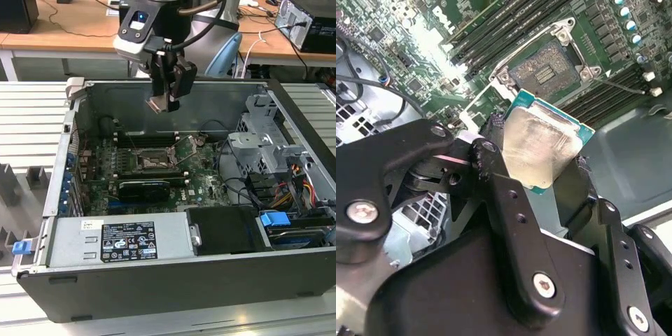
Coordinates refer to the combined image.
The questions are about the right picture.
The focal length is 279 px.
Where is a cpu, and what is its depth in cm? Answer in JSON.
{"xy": [539, 143], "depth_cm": 14.4}
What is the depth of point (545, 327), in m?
0.06
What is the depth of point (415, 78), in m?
0.30
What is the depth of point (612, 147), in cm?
29.6
